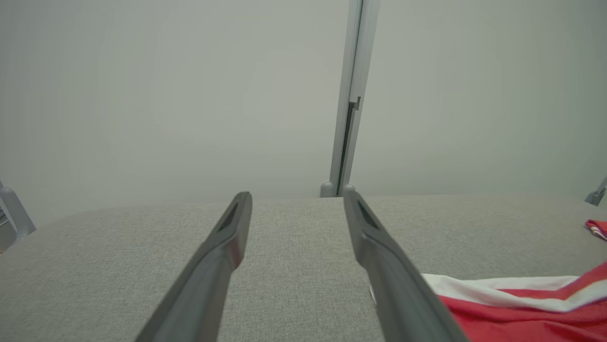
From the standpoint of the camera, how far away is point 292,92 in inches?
24.16

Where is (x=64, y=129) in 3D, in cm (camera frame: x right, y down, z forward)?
(-64.4, -13.4, 58.4)

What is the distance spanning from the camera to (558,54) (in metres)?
0.62

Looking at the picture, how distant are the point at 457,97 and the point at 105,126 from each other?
0.97 metres

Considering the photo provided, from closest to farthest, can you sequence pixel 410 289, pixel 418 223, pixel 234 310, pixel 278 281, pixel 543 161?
pixel 410 289 → pixel 234 310 → pixel 278 281 → pixel 418 223 → pixel 543 161

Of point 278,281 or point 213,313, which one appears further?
point 278,281

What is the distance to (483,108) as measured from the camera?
0.67 meters

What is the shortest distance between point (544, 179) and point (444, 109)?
0.55 m

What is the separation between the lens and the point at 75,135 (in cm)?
59.4

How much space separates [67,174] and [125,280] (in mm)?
651

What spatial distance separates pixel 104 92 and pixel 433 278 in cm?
78.5

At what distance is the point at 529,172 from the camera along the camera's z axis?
0.80 meters

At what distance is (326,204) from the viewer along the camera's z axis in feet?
1.33

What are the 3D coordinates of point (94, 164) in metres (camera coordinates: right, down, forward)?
(-0.602, -0.045, 0.636)

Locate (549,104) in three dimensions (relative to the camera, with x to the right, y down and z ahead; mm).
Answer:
(767, -236, 685)

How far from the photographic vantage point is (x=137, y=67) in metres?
0.54

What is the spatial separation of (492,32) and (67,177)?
125.2 cm

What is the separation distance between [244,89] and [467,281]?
0.59 metres

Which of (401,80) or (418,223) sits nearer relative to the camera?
(418,223)

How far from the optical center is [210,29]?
0.53m

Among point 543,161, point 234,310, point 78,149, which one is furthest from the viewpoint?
point 543,161

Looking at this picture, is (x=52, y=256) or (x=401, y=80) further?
(x=401, y=80)

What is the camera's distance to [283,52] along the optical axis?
0.57 metres
